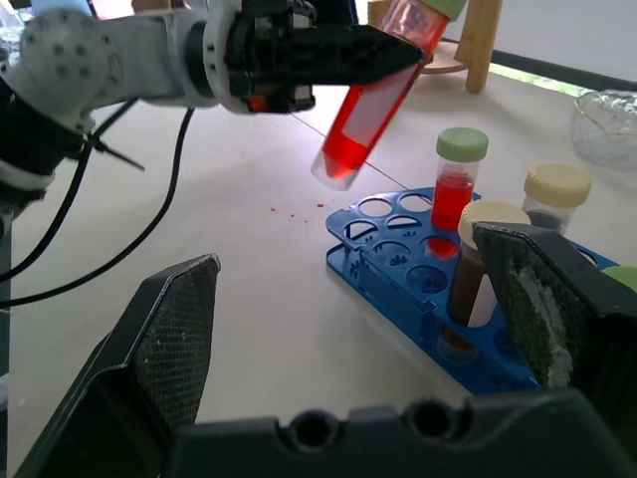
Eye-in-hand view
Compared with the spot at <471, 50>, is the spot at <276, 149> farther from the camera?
no
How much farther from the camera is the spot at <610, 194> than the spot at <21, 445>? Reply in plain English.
Around 18.5cm, I think.
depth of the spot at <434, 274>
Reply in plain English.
The camera is 27.0cm from the spot at <434, 274>.
